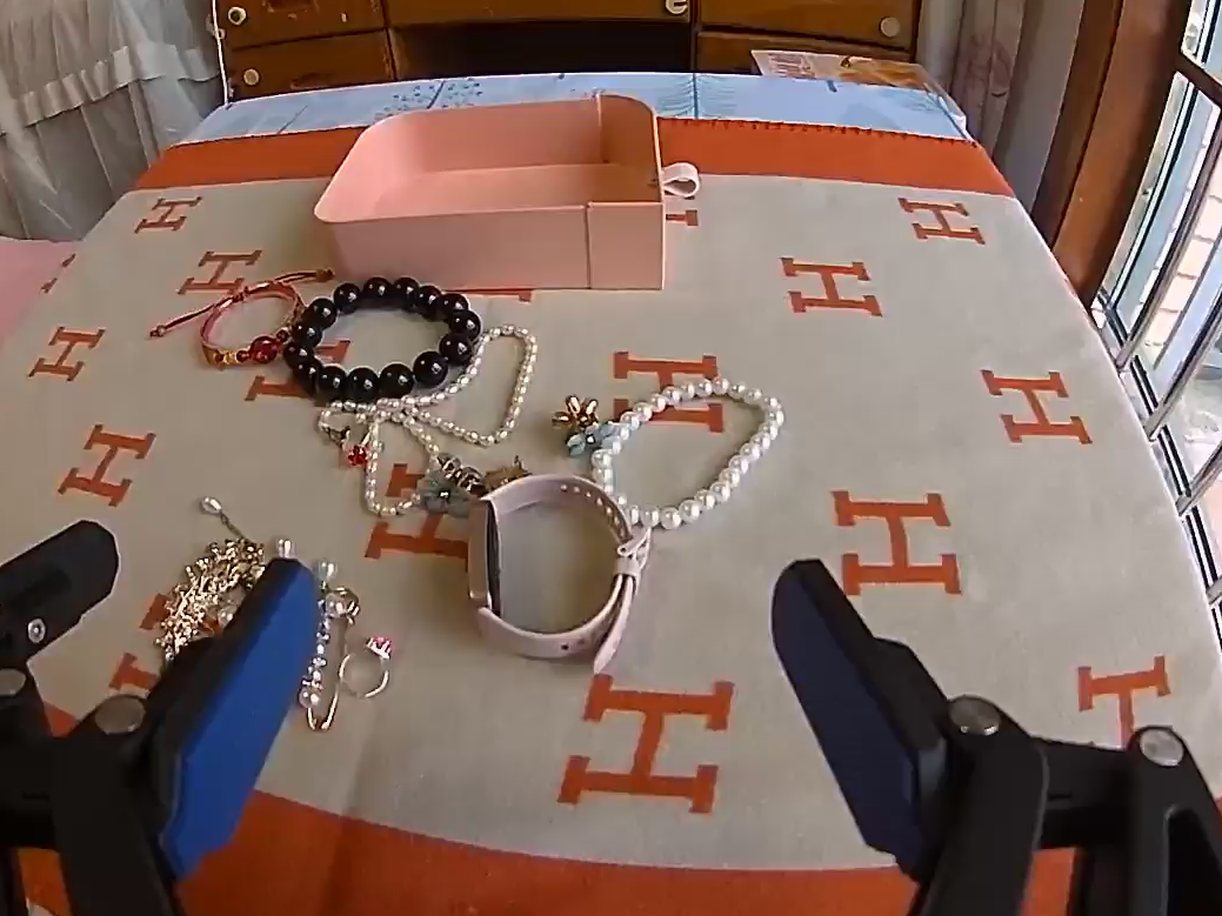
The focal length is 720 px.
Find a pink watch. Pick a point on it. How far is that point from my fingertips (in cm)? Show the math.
Where the fingertips would meet: at (551, 573), depth ≈ 12.9 cm
Pink watch: at (499, 507), depth ≈ 25.7 cm
Forward = object depth - fingertip depth = 25.7 - 12.9 = 12.8 cm
Right of the fingertips ≈ -1.8 cm
Down from the fingertips ≈ 1.1 cm
Straight-line distance = √(forward² + right² + down²) = √(12.8² + (-1.8)² + 1.1²) = 13.0 cm
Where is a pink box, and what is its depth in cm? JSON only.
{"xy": [493, 188], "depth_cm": 43.4}
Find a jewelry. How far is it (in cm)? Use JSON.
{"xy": [702, 389], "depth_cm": 29.7}
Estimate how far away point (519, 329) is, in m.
0.334
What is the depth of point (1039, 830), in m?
0.050
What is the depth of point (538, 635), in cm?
21.4
